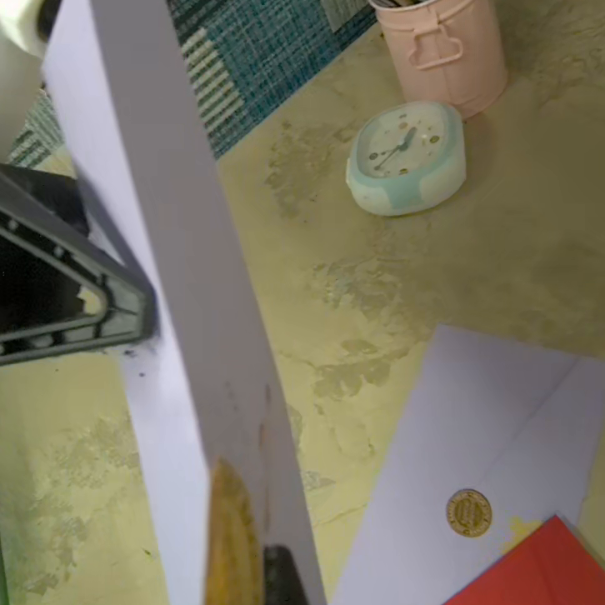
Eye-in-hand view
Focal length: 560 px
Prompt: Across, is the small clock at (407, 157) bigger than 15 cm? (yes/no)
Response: No

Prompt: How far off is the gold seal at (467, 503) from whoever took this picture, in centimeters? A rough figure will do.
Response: 33 cm

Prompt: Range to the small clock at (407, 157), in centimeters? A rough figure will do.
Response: 46 cm

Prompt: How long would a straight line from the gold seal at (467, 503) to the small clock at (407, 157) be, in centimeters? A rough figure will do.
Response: 25 cm

